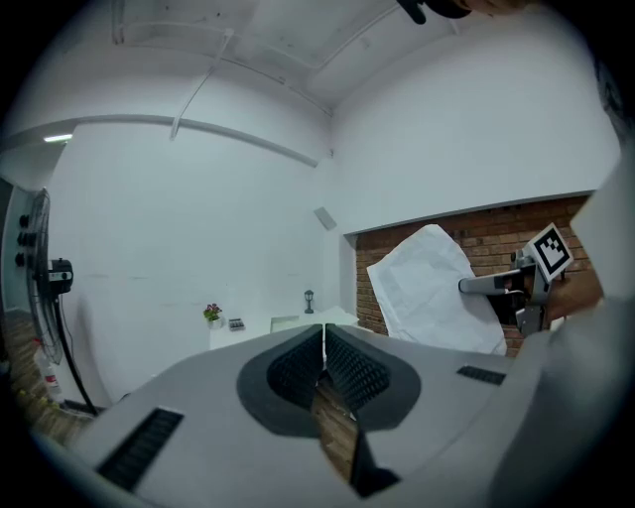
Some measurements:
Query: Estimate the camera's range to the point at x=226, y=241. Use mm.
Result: about 879 mm
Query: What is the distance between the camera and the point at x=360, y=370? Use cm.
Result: about 6.7 cm
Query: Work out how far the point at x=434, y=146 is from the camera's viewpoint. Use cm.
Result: about 72.2 cm
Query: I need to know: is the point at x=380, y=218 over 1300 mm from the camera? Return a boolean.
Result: false
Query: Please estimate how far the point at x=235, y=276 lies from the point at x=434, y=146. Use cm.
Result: about 157.4 cm
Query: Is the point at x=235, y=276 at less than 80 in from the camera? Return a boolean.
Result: true
